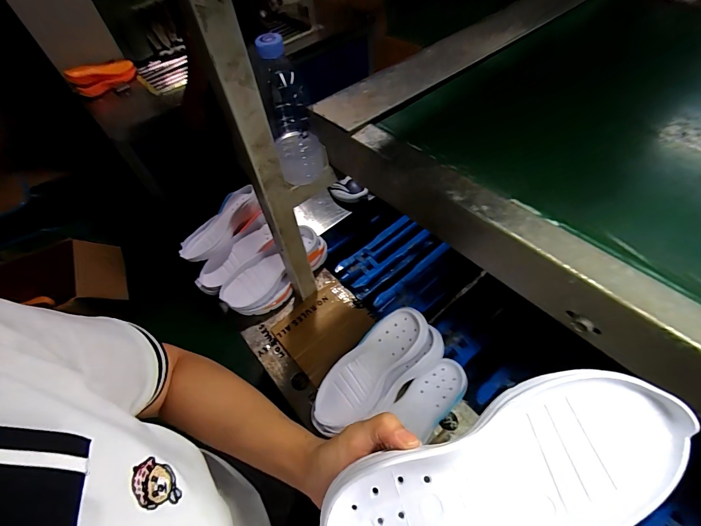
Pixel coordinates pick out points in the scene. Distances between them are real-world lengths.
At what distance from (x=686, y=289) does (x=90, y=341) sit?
0.48m

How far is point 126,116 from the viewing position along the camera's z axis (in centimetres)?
140.9

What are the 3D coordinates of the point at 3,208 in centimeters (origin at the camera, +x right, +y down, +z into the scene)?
(-161.9, -25.6, 161.3)

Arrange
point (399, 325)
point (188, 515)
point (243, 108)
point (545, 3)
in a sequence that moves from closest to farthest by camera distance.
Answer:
point (188, 515)
point (243, 108)
point (399, 325)
point (545, 3)

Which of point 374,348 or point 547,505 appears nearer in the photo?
point 547,505

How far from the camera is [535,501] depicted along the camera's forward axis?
0.22 meters

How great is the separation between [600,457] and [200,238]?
0.79 meters

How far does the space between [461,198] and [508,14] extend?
48.5 cm

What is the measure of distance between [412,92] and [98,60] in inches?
64.09

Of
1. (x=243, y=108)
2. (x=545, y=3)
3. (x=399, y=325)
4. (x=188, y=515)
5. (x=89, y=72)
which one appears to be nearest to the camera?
(x=188, y=515)

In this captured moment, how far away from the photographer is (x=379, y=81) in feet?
1.76

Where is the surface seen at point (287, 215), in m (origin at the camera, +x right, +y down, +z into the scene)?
(-0.104, -0.078, 0.567)

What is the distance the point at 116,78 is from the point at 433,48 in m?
1.47

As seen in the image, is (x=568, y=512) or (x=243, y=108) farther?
(x=243, y=108)

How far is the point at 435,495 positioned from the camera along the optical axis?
0.765ft

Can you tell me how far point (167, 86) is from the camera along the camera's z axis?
1.49 meters

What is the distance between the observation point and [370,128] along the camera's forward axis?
0.47m

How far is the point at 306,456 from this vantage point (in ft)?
0.95

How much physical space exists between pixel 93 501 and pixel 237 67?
15.34 inches

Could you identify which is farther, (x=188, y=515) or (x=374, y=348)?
(x=374, y=348)

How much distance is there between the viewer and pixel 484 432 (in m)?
0.24

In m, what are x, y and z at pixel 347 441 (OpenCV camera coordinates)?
(-0.002, 0.135, 0.262)

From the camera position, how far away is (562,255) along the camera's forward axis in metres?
0.32
